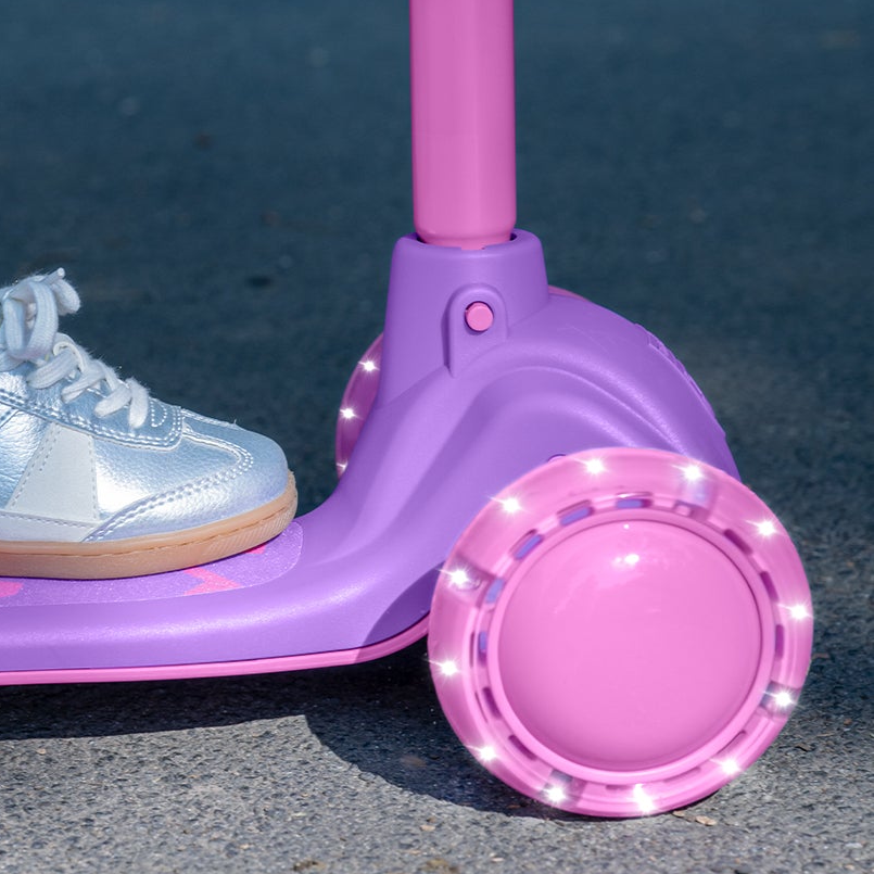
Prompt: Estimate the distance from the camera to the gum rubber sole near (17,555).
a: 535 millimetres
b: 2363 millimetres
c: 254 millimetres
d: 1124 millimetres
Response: d

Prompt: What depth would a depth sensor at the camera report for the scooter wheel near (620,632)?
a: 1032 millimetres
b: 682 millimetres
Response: a

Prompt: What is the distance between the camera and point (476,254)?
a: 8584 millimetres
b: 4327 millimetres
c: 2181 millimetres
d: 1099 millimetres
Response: d

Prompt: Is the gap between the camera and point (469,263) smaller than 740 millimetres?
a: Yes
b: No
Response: b

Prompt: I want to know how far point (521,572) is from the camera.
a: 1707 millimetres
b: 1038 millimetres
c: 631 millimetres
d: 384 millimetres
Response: b

